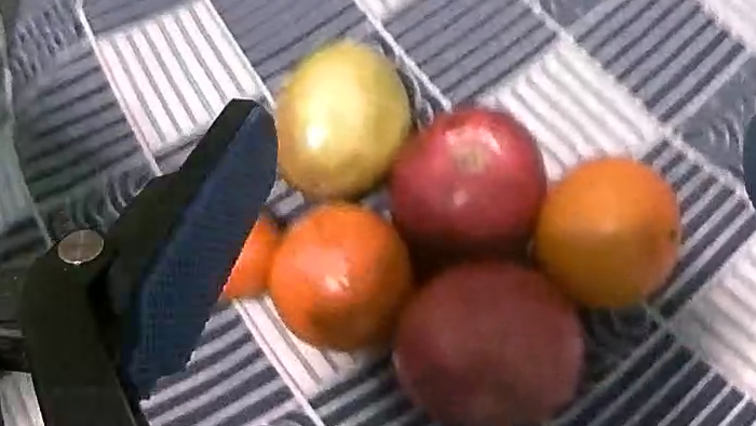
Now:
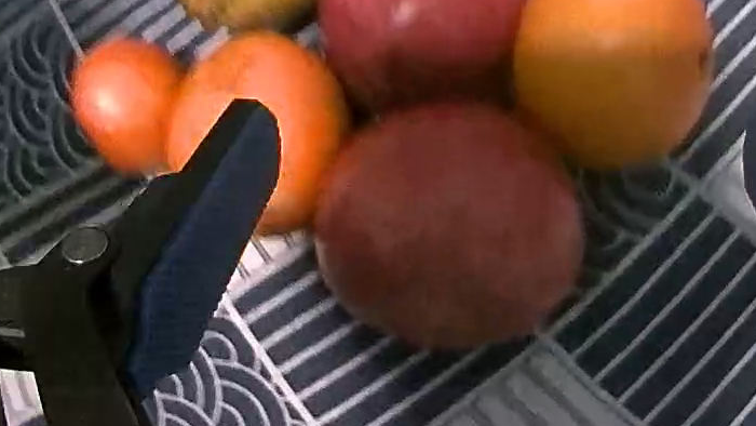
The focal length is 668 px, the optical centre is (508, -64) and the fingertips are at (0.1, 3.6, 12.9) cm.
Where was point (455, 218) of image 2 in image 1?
[495, 335]
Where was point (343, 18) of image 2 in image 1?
[415, 201]
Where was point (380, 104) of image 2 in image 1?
[441, 262]
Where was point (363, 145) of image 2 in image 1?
[430, 289]
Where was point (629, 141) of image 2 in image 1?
[616, 289]
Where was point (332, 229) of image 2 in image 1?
[407, 345]
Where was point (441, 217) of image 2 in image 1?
[485, 334]
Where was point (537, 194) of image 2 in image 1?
[553, 321]
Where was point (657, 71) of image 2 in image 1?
[638, 241]
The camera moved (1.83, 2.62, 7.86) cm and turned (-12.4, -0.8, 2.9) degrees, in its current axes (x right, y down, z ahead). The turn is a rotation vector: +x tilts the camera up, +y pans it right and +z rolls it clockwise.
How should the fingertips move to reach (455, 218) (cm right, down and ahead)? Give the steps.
Match in image 1: (495, 335)
Lens distortion: too large to triangulate
Depth by eye ≈ 14.2 cm
Right of the camera ≈ -1.2 cm
Down from the camera ≈ 6.4 cm
From the fingertips = (right, down, depth) - fingertips = (-1.2, 6.4, 14.2) - (0.1, 3.6, 12.9) = (-1.3, 2.8, 1.3) cm
Between the fingers? no
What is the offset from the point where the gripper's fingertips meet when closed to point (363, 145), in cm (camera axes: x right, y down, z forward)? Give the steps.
Match in image 1: (430, 289)
Lens distortion: large, but it mostly cancels out here
Without the rotation = (430, 289) rotated by (12.4, 0.8, -2.9) degrees = (459, 123)
Parallax in x = 459 - 363 = 96 px
Pixels from centre = 459 - 508 = -49 px
Depth = (focal length × move right - pixels from centre × move ahead) / parallax = (668 × 1.83 - (-49) × 7.86) / 96 = (1222.44 - (-385.14)) / 96 = 1607.58 / 96 = 16.7 cm
Right of the camera ≈ -3.8 cm
Down from the camera ≈ 5.5 cm
From the fingertips = (right, down, depth) - fingertips = (-3.8, 5.5, 16.7) - (0.1, 3.6, 12.9) = (-3.9, 1.9, 3.8) cm
Between the fingers? no
